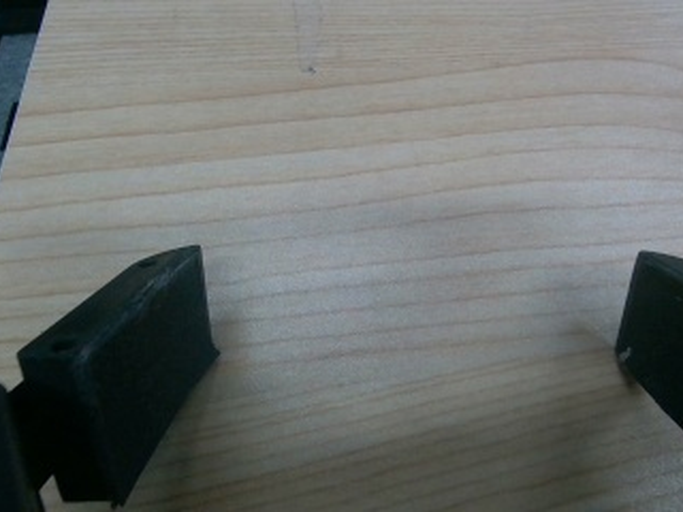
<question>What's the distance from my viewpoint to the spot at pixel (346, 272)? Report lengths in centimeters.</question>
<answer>roughly 10.5 centimeters</answer>
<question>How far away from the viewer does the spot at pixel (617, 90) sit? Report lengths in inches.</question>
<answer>roughly 4.9 inches</answer>
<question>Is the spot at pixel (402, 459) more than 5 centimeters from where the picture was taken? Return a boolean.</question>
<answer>true</answer>
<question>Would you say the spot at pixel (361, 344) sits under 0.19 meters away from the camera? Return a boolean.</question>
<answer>true</answer>
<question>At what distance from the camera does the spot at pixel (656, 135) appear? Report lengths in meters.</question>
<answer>roughly 0.118 meters</answer>
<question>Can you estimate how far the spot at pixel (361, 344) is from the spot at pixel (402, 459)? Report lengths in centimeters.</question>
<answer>roughly 2.4 centimeters</answer>
